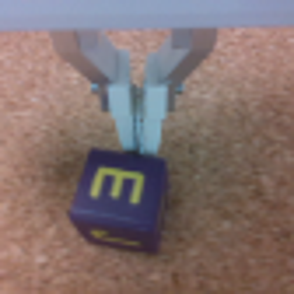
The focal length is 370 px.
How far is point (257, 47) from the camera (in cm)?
23.6
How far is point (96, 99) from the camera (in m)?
0.224
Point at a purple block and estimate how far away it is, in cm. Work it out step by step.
Pixel: (120, 201)
Endpoints: (77, 194), (163, 206)
Size in the image = √((163 − 77)² + (206 − 194)²) = 87 px
Real size ≈ 3.6 cm
Depth = focal length × real size ÷ size in the image = 370 × 3.6 ÷ 87 = 15.3 cm
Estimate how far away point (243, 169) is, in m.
0.194
